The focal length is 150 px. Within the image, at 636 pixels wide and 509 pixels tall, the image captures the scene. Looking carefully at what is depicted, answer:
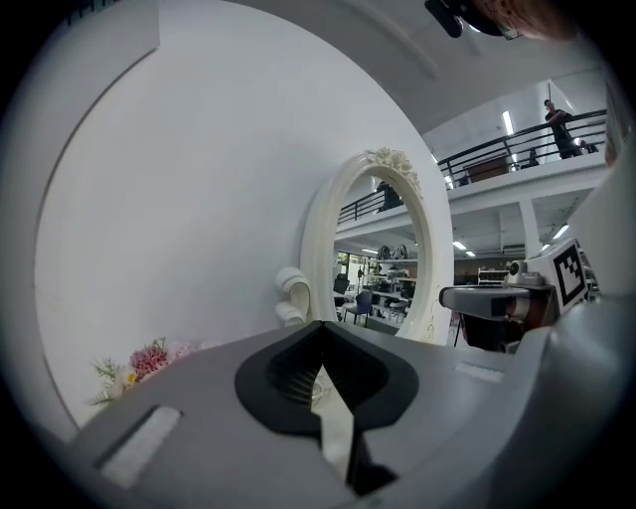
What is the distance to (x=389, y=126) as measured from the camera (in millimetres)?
523

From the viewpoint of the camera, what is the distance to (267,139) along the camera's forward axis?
274mm

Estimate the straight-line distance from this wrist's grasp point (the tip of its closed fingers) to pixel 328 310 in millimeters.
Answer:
164

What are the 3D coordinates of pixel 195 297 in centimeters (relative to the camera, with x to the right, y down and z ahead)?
(-20.5, 7.4, 20.0)

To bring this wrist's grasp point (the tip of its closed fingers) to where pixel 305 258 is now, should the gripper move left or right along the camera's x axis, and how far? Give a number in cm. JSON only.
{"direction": "left", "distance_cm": 3.4}

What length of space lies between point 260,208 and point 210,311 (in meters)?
0.203

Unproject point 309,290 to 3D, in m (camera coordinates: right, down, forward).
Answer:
(-0.018, 0.065, 0.250)

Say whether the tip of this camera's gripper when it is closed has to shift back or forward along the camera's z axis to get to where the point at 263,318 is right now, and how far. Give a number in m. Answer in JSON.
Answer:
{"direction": "forward", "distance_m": 0.139}

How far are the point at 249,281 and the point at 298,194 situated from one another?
0.642 ft

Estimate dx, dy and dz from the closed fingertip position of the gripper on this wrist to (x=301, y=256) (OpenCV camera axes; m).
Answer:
(-0.043, -0.045, 0.169)

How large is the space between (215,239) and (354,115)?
0.576m

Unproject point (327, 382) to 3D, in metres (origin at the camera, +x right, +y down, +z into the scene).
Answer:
(0.016, 0.276, 0.261)

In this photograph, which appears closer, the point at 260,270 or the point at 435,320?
the point at 260,270

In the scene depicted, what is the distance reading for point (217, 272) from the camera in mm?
221

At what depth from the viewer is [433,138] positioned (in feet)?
9.206

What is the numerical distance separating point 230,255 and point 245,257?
0.090 feet

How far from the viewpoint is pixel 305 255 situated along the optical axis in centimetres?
27.1

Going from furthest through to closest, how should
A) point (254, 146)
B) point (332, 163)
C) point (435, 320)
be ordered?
point (435, 320), point (332, 163), point (254, 146)

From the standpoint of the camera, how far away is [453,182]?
90.94 inches

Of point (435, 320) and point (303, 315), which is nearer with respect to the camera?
point (303, 315)

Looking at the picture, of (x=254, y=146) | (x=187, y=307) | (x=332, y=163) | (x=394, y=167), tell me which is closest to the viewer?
(x=187, y=307)

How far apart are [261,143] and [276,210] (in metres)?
0.158

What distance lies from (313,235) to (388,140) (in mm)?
545

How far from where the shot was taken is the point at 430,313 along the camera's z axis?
490 mm

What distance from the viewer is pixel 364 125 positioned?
42.5cm

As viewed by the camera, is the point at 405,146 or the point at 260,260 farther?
the point at 405,146

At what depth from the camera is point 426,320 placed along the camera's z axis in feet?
1.559
